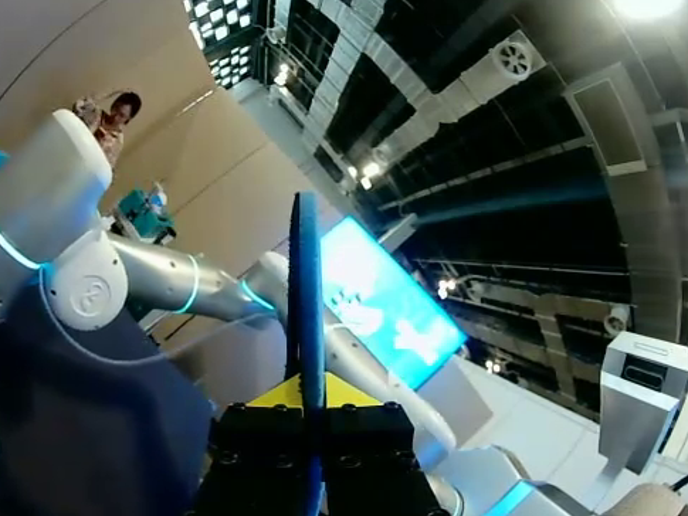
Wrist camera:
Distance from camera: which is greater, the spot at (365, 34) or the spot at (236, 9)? the spot at (236, 9)
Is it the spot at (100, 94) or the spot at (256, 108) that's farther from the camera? the spot at (256, 108)
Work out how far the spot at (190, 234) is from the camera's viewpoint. 2.08 m
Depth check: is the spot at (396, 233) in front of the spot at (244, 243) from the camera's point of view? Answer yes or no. no
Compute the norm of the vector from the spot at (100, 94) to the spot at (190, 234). 1.42 m
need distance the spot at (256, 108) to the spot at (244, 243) 5.49 m
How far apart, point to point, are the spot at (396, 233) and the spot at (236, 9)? 5.71 m
